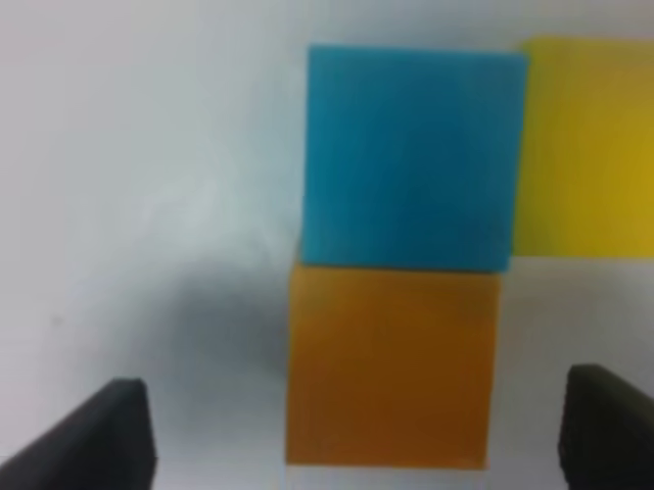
Seen from the wrist camera, the blue cube @ <410, 158> sits off the gripper axis vertically, at 4.5 cm up.
To be in line with the blue cube @ <410, 158>, the fingertips should slide 1.3 cm to the right.
The end effector points straight at the yellow cube @ <587, 147> after shifting 4.9 cm to the right and 4.4 cm up.
